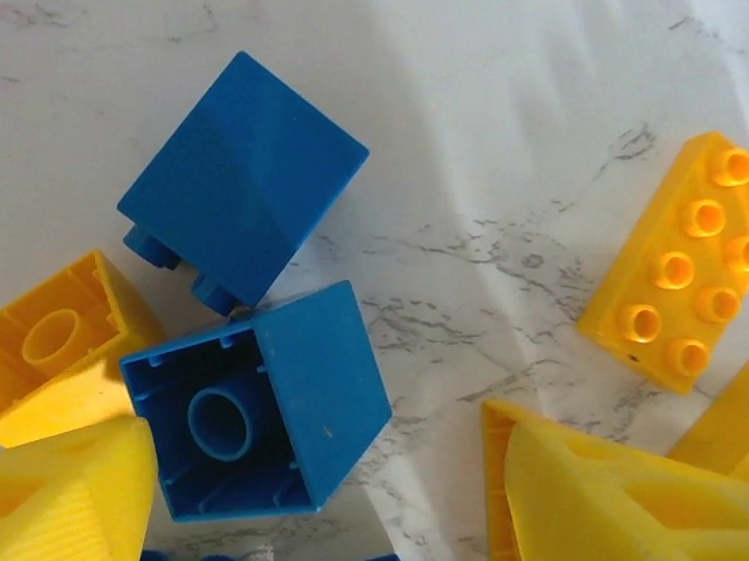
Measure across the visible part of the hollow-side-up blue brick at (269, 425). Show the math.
Actual span ≈ 3.4 cm
Opposite edges: (234, 322), (299, 513)
Span in pixels = √((299 - 234)² + (513 - 322)²) = 202 px
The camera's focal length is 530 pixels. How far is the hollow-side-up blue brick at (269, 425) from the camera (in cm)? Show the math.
Distance from the camera = focal length × actual span / span in pixels = 530 × 3.4 / 202 = 8.9 cm
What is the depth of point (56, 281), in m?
0.115
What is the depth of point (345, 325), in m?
0.109
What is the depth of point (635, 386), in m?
0.145
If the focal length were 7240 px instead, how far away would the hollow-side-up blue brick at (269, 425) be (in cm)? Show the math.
Distance from the camera = focal length × actual span / span in pixels = 7240 × 3.4 / 202 = 121.9 cm
